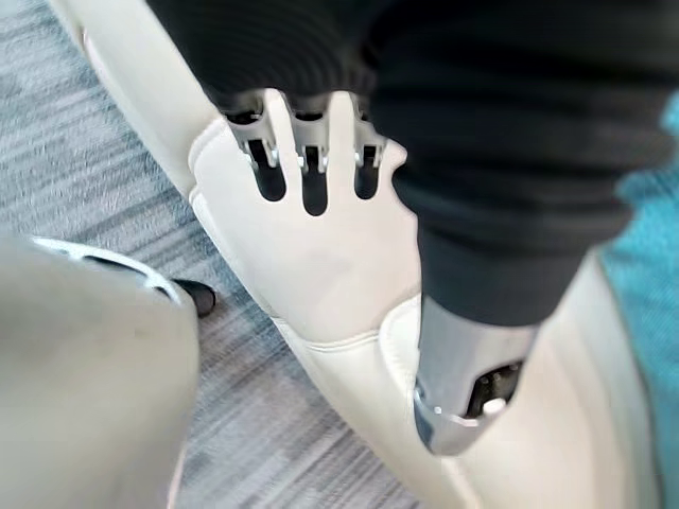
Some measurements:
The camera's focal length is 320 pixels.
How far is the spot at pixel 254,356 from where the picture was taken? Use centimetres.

59.2 centimetres

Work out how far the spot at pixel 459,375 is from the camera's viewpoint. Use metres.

0.073 metres

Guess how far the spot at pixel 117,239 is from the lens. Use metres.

0.528 metres

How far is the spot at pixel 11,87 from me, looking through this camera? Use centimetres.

49.5 centimetres

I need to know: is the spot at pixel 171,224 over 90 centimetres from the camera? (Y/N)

N

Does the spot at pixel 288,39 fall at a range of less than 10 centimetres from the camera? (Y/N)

Y

